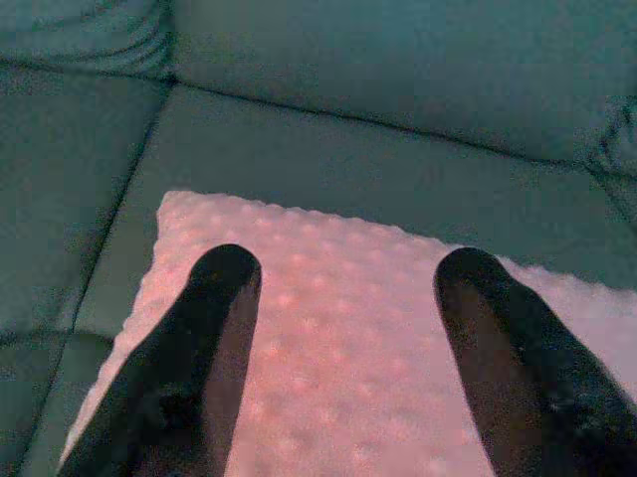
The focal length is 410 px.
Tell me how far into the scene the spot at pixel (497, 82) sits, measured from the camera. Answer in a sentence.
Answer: Seen from the camera, the spot at pixel (497, 82) lies at a depth of 40.5 cm.
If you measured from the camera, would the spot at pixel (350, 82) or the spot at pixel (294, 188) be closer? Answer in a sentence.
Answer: The nearer to the camera, of the spot at pixel (350, 82) and the spot at pixel (294, 188), is the spot at pixel (294, 188).
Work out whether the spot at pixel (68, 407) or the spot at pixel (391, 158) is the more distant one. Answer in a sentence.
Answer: Between the spot at pixel (68, 407) and the spot at pixel (391, 158), the one lying at greater depth is the spot at pixel (391, 158).
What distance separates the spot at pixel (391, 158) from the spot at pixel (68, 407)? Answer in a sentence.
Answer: Measured point to point, the spot at pixel (391, 158) and the spot at pixel (68, 407) are 31.9 cm apart.
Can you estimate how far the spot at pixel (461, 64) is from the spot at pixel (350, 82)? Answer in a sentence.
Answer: Measured point to point, the spot at pixel (350, 82) and the spot at pixel (461, 64) are 10.8 cm apart.
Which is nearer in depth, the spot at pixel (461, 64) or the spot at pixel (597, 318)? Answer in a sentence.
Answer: Out of the spot at pixel (461, 64) and the spot at pixel (597, 318), closest to the camera is the spot at pixel (597, 318).
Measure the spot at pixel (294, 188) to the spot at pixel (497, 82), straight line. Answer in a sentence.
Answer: Measured point to point, the spot at pixel (294, 188) and the spot at pixel (497, 82) are 23.9 cm apart.
